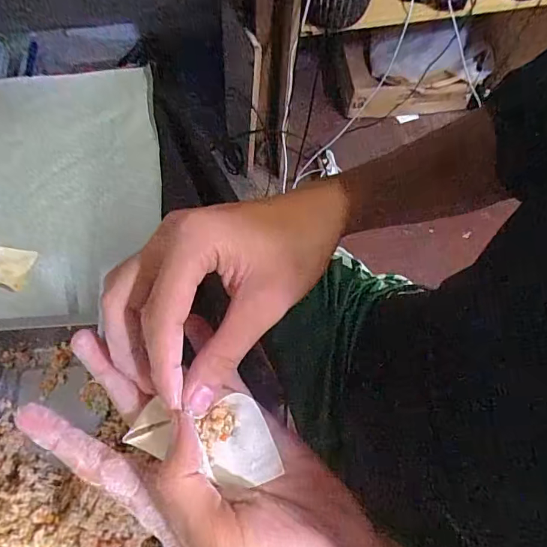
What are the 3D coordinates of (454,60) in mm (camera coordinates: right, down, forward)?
(539, -635, 1364)

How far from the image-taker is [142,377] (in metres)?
0.232

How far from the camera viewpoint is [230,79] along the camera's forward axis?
3.893ft

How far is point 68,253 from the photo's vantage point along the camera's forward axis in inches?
20.14

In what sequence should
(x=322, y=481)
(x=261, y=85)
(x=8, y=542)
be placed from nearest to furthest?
(x=322, y=481), (x=8, y=542), (x=261, y=85)

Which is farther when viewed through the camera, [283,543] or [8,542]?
[8,542]

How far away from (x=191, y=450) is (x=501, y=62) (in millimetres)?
1273

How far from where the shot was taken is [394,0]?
99.2 centimetres

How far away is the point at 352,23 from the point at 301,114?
0.461m

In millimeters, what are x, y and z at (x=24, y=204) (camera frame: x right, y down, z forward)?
(-304, -84, 531)

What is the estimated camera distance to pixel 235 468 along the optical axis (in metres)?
0.222

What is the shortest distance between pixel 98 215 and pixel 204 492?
42.2 cm

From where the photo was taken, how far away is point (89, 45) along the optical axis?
1.555 metres

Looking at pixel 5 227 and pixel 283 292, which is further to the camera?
pixel 5 227

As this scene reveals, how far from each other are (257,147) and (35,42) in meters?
0.856

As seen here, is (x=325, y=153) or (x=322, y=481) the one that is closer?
(x=322, y=481)

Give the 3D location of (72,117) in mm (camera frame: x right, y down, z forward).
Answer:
(-269, -209, 587)

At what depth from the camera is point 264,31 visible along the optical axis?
1037 mm

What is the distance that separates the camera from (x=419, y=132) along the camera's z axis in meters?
1.630

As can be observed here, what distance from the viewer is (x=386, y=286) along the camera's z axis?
559 mm

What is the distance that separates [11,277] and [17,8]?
123.6cm

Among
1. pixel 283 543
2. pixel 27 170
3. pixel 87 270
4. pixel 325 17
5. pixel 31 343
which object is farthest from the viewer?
pixel 325 17

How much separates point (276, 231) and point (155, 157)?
39.3 centimetres
